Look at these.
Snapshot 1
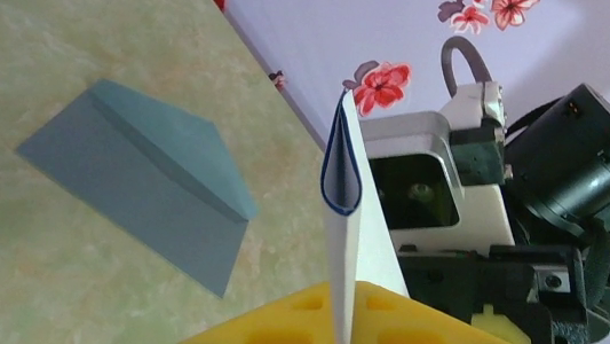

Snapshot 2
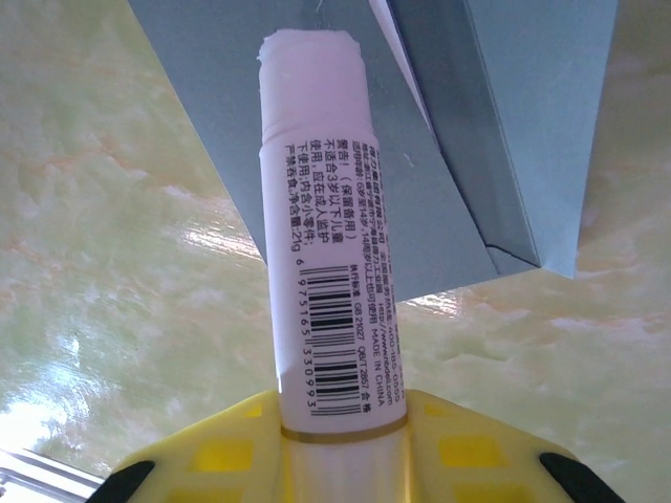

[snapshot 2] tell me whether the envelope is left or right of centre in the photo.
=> right
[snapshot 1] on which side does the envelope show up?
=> left
